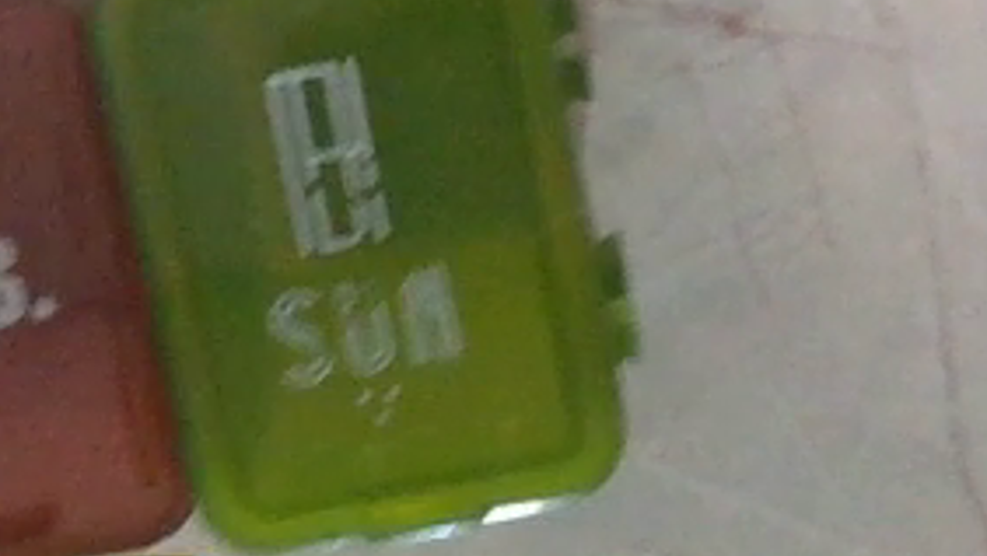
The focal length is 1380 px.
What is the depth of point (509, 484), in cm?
9.1
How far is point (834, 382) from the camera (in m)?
0.114
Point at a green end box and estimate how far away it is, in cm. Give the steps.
Pixel: (344, 78)
Opposite edges: (146, 257), (579, 174)
Span in the image = sqrt((579 - 146)**2 + (257 - 174)**2) = 441 px
Real span ~ 2.8 cm
Depth = focal length * real span / span in the image = 1380 * 2.8 / 441 = 8.8 cm
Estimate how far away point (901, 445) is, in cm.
11.5
